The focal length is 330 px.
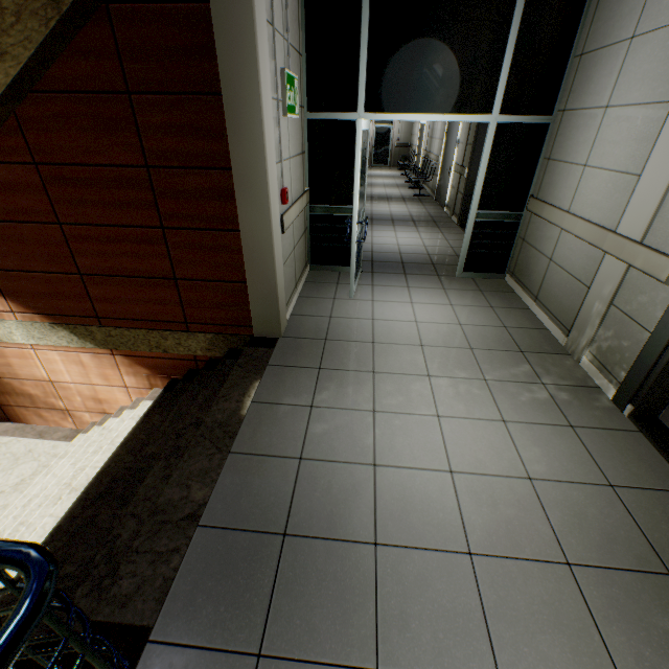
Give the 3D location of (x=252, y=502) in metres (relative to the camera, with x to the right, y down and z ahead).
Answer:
(-0.49, 1.00, 2.00)

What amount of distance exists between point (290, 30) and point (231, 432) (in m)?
3.77

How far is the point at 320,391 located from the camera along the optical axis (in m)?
2.85

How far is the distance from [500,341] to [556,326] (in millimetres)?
680

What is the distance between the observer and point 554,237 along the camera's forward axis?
381 cm

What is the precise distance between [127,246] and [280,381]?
197 cm

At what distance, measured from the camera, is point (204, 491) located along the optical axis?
205 cm

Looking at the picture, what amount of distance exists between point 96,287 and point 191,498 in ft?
8.57

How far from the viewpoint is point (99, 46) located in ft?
7.88

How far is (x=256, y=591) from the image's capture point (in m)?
1.62

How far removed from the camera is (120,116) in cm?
262

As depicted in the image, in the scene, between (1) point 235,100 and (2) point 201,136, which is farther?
(2) point 201,136

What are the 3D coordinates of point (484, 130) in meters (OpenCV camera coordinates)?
(2.99, -4.08, 6.68)

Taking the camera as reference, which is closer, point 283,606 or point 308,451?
point 283,606

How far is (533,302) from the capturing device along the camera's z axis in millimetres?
4148

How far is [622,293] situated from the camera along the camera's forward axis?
2.79 m

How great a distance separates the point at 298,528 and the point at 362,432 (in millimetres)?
810

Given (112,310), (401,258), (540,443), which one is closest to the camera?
(540,443)

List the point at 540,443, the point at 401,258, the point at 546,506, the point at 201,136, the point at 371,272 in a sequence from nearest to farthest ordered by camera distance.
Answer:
the point at 546,506, the point at 540,443, the point at 201,136, the point at 371,272, the point at 401,258

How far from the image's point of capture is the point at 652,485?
2.14m

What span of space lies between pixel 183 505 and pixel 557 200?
15.2ft

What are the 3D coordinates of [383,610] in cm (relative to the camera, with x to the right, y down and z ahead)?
(23, 129, 156)

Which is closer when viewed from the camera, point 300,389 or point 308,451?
point 308,451
